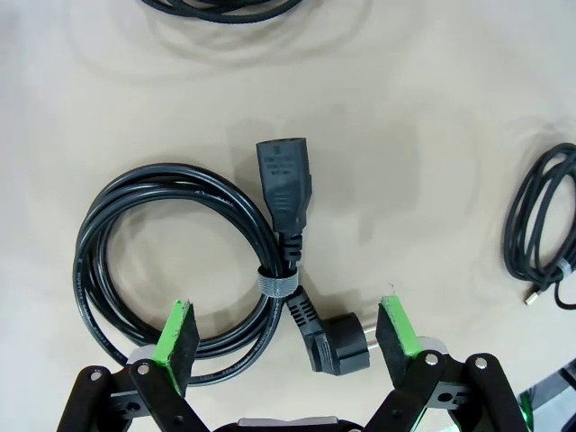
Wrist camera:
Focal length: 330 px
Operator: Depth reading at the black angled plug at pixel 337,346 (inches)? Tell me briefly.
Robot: 6.9 inches or so.
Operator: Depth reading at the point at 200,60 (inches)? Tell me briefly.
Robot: 5.8 inches or so.
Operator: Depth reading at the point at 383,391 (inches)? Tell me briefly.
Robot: 9.4 inches or so.
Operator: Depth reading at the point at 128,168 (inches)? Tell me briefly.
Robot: 6.2 inches or so.
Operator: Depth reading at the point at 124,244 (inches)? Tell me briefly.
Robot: 6.7 inches or so.
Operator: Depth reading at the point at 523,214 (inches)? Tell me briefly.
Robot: 7.4 inches or so.
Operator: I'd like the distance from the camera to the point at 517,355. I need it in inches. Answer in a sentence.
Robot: It's about 10.3 inches away.
